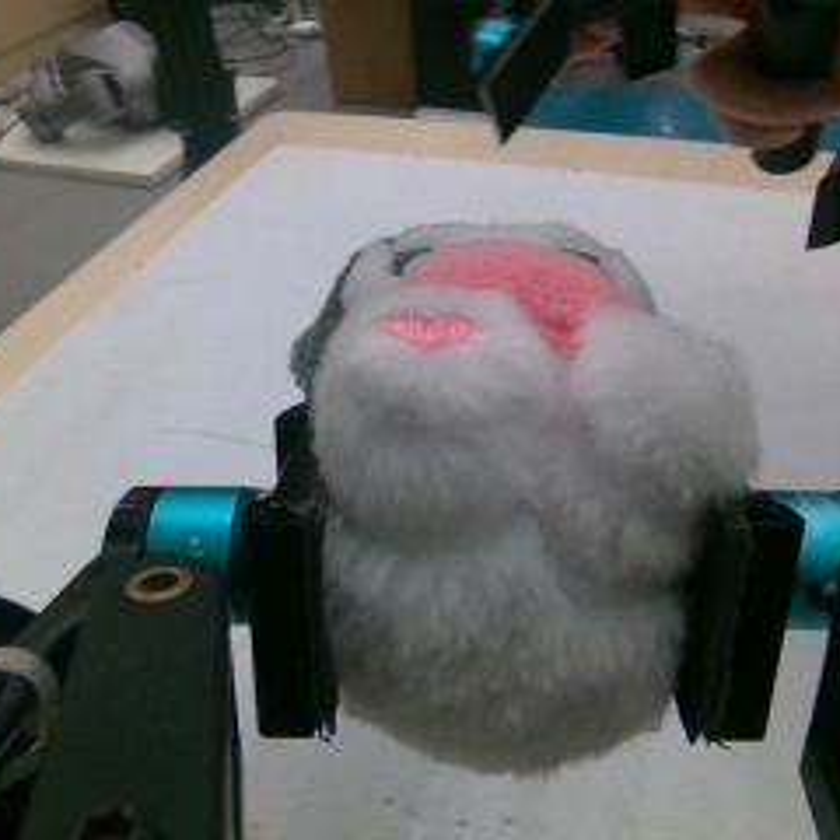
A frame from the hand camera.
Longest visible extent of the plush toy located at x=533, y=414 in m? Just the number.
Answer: 0.067
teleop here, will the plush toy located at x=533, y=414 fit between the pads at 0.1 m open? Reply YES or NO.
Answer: YES
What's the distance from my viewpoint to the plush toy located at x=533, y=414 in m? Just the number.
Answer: 0.076
